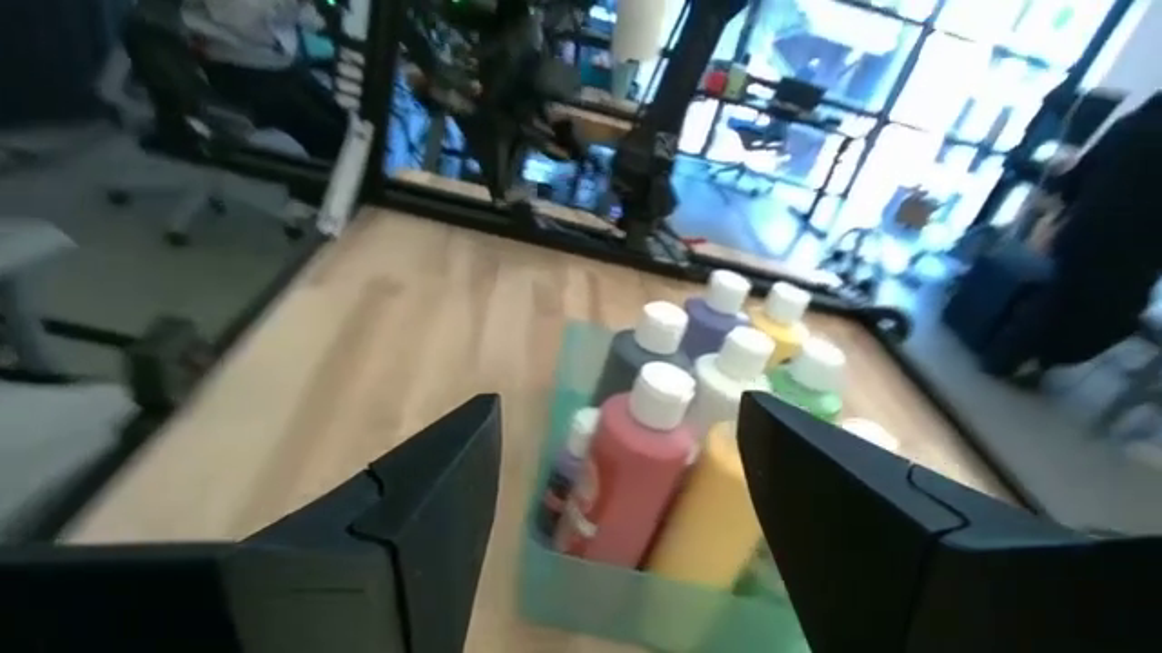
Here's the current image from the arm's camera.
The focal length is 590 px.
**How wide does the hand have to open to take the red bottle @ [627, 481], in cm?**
4.7 cm

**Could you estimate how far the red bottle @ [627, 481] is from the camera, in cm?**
28.8 cm

